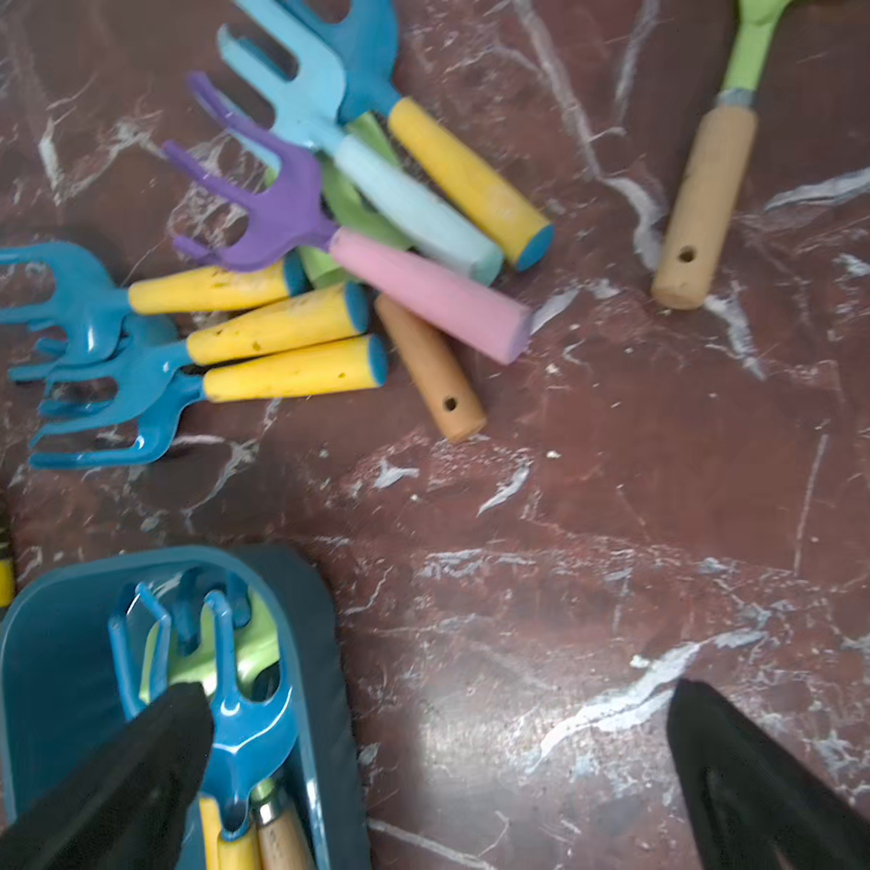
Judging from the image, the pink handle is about 10.4 cm long.
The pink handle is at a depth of 21.2 cm.
